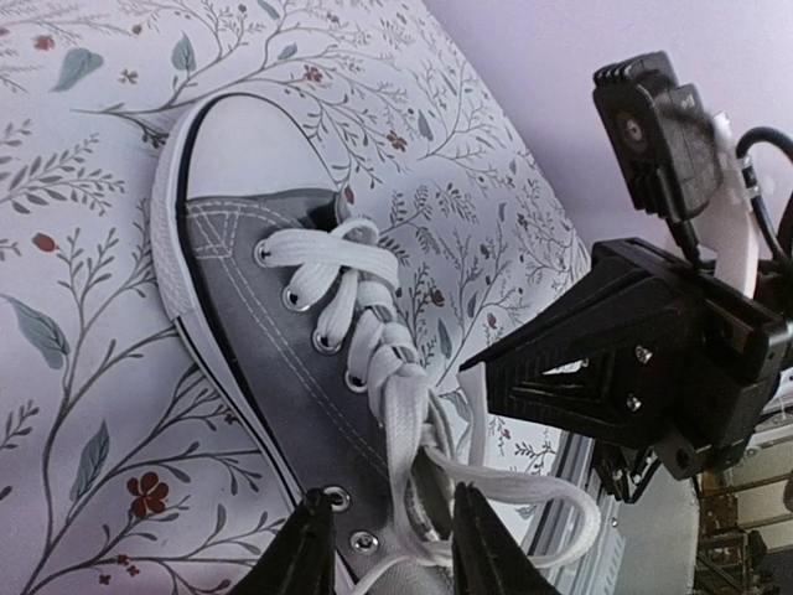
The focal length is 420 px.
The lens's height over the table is 15.1 cm.
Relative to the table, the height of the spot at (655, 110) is 15.4 cm.
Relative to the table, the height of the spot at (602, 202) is 4.0 cm.
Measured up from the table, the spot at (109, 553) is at 0.0 cm.
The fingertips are 7.2 cm off the table.
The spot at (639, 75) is 15.6 cm above the table.
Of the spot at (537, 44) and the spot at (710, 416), the spot at (710, 416) is higher.
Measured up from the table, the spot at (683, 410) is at 12.3 cm.
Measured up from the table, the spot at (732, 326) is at 15.0 cm.
